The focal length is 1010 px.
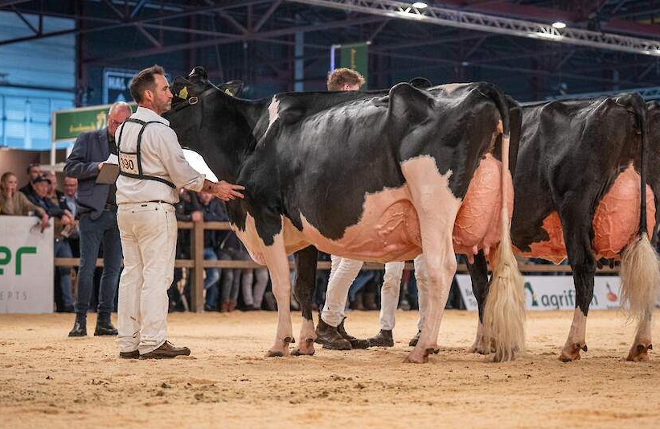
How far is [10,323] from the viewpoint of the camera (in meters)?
12.1

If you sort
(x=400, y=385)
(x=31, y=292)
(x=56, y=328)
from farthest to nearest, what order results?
1. (x=31, y=292)
2. (x=56, y=328)
3. (x=400, y=385)

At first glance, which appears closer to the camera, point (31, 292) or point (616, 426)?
point (616, 426)

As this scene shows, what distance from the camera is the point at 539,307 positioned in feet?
55.3

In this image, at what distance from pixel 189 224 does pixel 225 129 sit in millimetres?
6246

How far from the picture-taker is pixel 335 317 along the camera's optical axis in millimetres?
8939

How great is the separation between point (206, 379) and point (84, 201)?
428cm

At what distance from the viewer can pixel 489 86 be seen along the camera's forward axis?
757 cm

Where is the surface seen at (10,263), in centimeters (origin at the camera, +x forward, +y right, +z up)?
(1384, -436, -67)

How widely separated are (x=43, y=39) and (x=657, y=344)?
2844cm

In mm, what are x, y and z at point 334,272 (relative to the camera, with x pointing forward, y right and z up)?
(9013, 36, -518)

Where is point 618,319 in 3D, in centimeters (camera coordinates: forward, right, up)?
(1425, 411, -149)

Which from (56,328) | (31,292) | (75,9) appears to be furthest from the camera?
(75,9)

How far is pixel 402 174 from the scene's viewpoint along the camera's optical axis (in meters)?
7.45

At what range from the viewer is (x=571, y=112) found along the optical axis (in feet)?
27.4

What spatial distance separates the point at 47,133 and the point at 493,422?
31.0 meters

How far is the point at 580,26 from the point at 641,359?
87.5 ft

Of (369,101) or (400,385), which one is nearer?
(400,385)

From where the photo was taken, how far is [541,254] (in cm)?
887

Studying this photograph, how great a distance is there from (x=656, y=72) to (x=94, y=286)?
30852 mm

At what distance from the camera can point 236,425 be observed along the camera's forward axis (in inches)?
183

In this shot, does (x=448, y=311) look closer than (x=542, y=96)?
Yes

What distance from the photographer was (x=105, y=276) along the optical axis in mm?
10319
